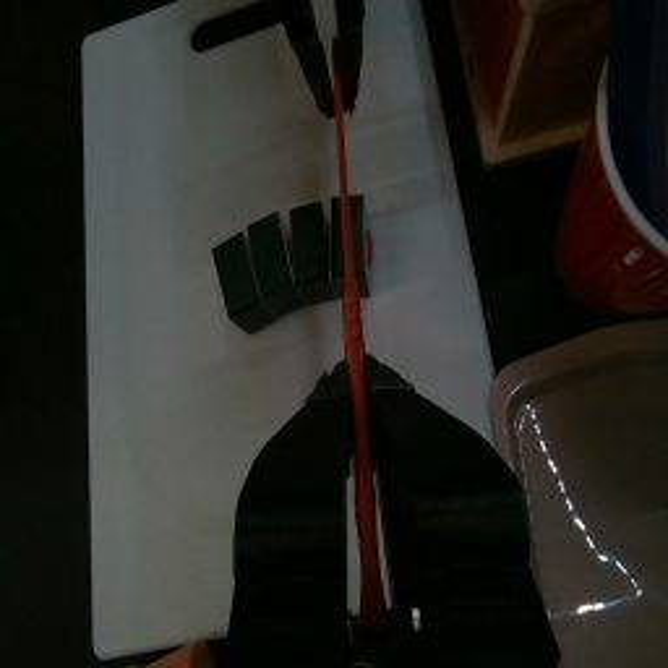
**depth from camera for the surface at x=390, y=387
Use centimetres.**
11.2 centimetres

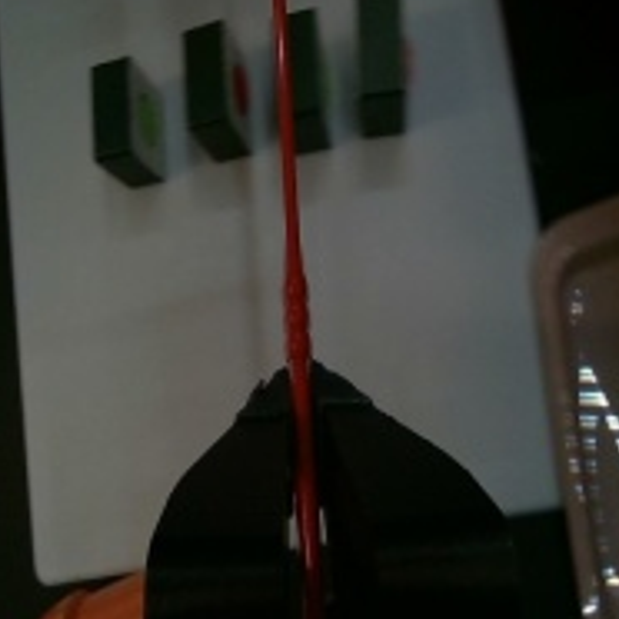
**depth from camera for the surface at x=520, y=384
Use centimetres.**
22.1 centimetres

